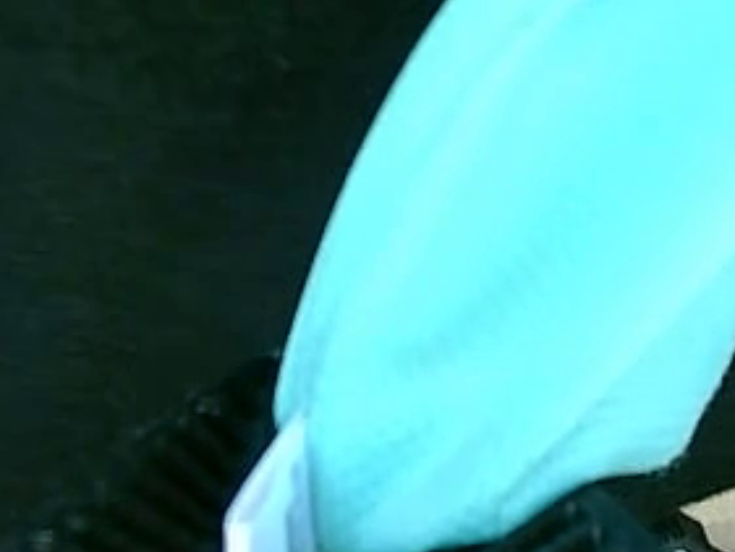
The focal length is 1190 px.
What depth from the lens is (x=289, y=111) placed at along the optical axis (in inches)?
6.88

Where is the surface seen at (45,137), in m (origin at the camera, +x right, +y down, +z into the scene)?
(-0.047, -0.020, 0.175)

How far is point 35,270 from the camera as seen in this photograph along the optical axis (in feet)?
0.621

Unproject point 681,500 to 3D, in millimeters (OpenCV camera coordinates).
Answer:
(60, 43, 230)

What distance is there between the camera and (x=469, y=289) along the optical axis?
0.108m

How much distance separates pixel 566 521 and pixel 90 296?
10.9cm

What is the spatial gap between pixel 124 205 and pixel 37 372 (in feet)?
0.119

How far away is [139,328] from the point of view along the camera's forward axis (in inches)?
7.73

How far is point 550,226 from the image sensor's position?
10.8 cm

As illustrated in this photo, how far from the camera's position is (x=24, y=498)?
8.54 inches

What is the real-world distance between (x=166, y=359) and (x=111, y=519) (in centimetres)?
10.2

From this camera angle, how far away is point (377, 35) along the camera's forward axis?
0.168 meters

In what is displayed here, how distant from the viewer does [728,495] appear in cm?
22.9

